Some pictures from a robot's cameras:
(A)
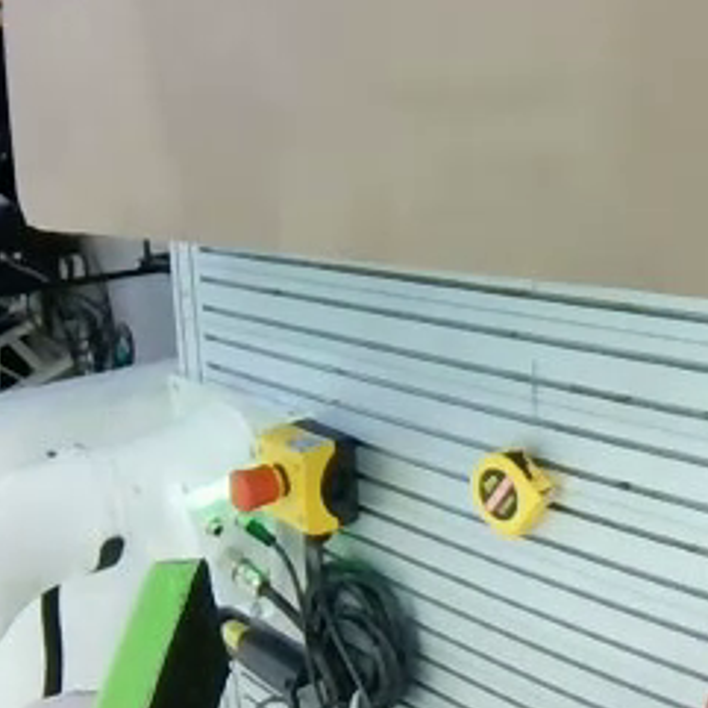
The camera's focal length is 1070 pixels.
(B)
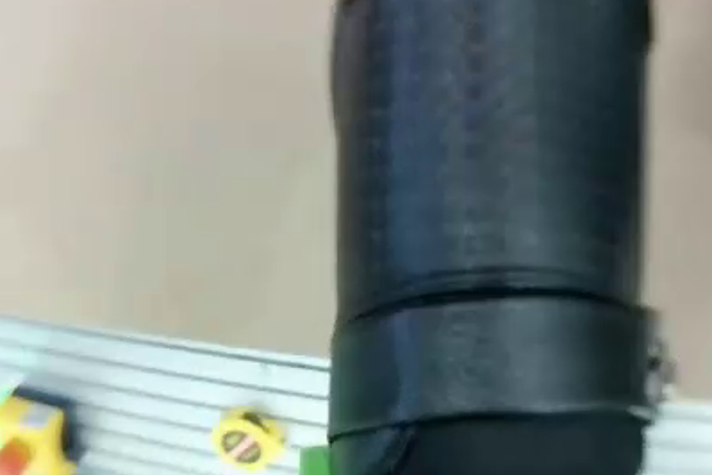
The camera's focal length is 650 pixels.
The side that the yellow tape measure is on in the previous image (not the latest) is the right.
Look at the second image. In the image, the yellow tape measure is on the left.
